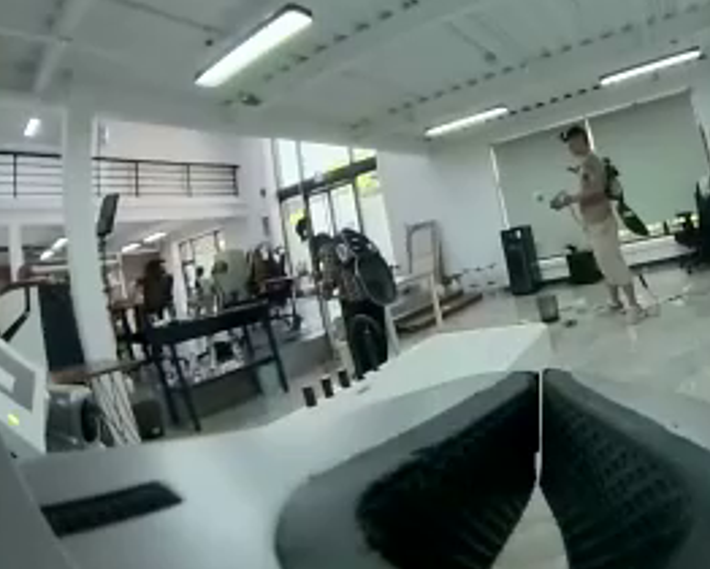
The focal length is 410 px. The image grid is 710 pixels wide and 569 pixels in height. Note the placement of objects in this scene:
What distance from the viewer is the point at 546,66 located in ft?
11.651

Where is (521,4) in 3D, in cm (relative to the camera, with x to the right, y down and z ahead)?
(116.4, -220.2, 255.1)

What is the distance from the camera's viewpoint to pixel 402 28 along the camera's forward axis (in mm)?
2705

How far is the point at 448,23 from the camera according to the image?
9.485 ft

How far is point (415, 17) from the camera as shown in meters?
2.607

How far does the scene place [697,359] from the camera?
1.988 m

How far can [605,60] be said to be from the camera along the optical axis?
3.165m

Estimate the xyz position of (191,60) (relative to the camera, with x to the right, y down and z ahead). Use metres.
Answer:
(-1.490, -1.718, 3.281)

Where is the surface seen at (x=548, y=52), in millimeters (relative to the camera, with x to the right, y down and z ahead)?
(1878, -2395, 3465)

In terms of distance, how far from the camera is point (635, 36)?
113.79 inches

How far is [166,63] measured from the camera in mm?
3269

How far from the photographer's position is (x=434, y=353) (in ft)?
6.964
